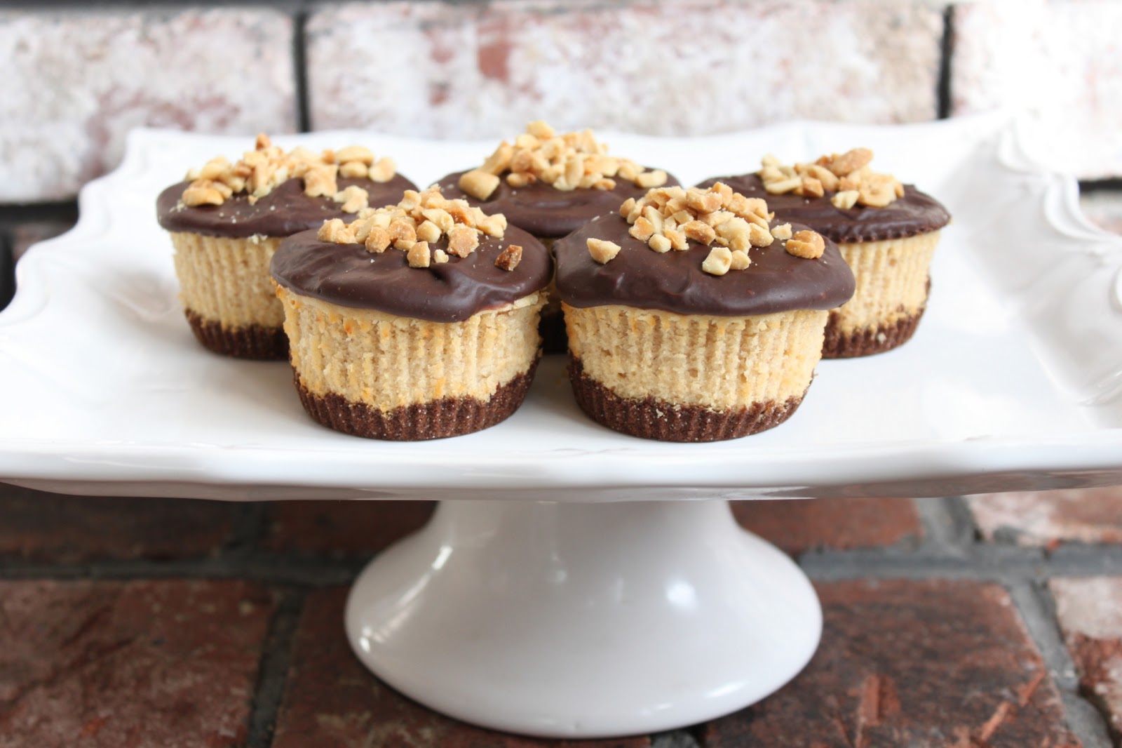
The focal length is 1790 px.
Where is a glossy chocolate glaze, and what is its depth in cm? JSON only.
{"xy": [690, 281], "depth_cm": 42.0}
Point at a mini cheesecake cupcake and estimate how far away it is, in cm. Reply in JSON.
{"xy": [695, 314], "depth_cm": 41.9}
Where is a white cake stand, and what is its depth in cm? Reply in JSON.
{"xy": [583, 615], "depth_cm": 46.9}
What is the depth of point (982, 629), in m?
0.498
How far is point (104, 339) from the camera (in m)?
0.479
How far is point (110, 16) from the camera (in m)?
0.584
